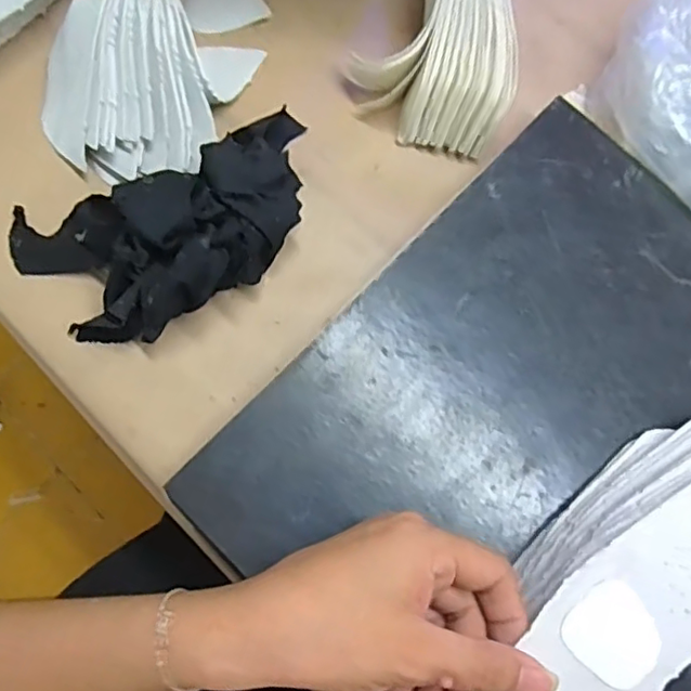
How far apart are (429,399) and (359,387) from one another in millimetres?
36

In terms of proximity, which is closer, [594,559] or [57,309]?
[594,559]

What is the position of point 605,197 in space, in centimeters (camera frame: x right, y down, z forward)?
(14.1, -8.0, 37.2)

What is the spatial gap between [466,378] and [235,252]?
136mm

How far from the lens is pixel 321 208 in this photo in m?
0.381

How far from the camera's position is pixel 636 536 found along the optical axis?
28.0cm

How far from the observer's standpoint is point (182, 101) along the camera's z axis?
364 mm

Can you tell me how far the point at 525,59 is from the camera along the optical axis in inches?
16.73

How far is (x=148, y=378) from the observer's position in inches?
13.58

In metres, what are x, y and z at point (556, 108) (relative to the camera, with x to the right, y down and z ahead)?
(0.117, -0.132, 0.382)

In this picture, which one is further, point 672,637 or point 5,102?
point 5,102

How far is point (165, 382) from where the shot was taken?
34.5cm

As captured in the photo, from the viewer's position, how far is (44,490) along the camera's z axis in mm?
1035

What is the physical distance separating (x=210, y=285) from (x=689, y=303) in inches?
9.86

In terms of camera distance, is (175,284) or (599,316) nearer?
(175,284)

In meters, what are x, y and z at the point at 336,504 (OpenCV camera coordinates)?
(-0.005, 0.078, 0.317)

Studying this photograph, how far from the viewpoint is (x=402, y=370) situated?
33.7 cm

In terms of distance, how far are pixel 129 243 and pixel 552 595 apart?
25.8cm

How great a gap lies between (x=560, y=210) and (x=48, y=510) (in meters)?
0.953

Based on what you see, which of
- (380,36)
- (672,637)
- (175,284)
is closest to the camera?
(672,637)

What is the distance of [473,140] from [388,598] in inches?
10.22

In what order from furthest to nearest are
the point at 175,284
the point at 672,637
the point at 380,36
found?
the point at 380,36 > the point at 175,284 > the point at 672,637

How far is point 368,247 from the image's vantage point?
379mm
